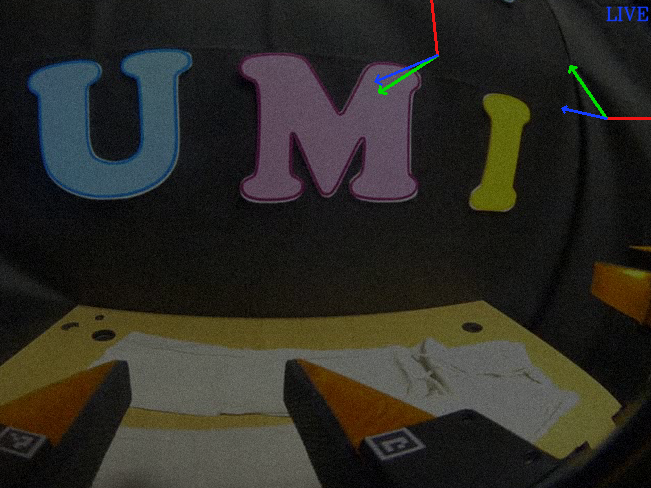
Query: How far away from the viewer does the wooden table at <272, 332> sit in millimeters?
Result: about 699 millimetres
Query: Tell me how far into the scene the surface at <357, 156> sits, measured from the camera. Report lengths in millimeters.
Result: about 598 millimetres
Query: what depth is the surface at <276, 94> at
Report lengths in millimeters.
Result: about 514 millimetres
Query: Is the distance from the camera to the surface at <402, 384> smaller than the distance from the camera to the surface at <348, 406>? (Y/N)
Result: N
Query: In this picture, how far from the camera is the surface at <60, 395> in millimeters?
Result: about 89 millimetres
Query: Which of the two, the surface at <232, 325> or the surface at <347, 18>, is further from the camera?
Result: the surface at <232, 325>
